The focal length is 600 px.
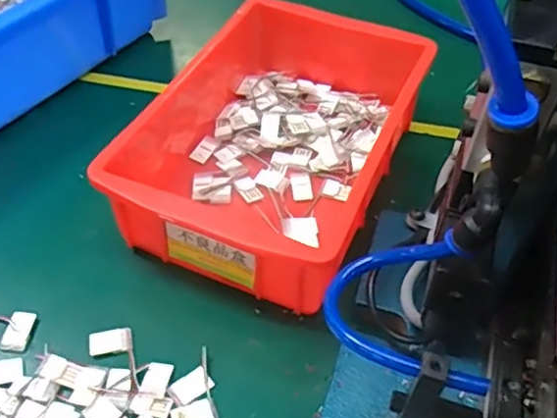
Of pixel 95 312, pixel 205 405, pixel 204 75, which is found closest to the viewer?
pixel 205 405

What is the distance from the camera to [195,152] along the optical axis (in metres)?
0.375

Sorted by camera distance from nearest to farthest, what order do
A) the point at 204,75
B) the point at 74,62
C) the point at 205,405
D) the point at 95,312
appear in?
the point at 205,405 → the point at 95,312 → the point at 204,75 → the point at 74,62

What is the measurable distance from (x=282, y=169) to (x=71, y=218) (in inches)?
5.08

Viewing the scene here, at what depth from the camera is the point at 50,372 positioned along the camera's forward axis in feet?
0.930

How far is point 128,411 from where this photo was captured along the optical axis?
272mm

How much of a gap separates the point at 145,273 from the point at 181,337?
0.159ft

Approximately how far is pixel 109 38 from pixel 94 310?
0.684ft

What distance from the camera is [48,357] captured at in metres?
0.288

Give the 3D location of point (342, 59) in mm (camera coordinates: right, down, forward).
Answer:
(44, -104, 412)

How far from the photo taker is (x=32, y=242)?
0.336 meters

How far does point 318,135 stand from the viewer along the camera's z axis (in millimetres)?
383

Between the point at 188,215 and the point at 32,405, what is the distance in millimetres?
111

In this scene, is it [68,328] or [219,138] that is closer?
[68,328]

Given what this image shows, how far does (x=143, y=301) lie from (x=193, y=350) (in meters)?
0.043

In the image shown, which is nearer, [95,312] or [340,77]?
[95,312]

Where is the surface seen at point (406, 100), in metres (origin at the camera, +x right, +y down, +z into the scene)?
(0.071, -0.060, 0.330)

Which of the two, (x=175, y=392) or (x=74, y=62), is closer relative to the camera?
(x=175, y=392)

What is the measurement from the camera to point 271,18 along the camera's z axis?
0.401m

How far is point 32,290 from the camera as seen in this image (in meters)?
0.318

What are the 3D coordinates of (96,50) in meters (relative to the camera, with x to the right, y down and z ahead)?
(-0.129, -0.112, 0.423)

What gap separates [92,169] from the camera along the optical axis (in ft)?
0.968

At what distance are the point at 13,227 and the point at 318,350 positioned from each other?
0.187 m
